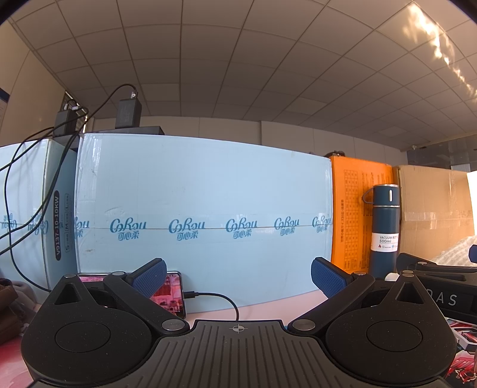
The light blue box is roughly 23.6 centimeters across.
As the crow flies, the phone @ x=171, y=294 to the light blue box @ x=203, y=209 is 13.4 centimeters.
